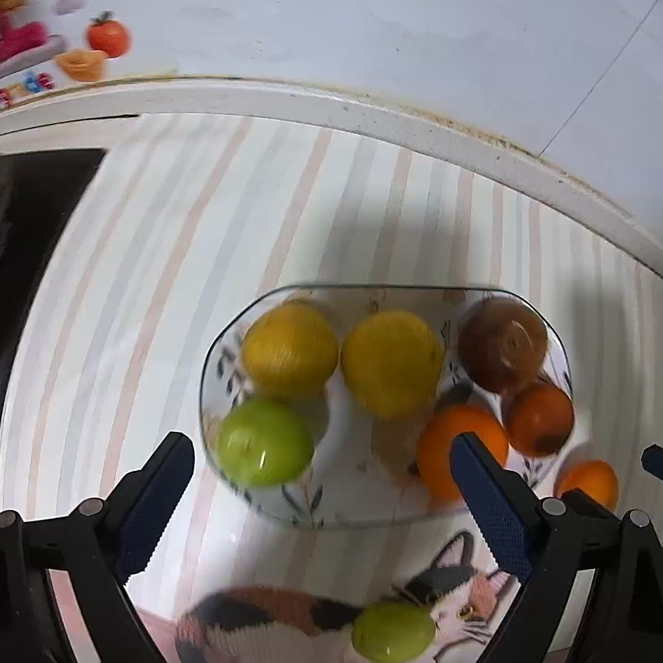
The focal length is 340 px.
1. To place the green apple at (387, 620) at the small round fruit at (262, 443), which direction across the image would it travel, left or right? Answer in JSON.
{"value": "left"}
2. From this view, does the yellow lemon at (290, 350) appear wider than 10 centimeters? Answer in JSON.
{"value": false}
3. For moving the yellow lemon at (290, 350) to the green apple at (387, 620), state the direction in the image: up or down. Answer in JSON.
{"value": "down"}
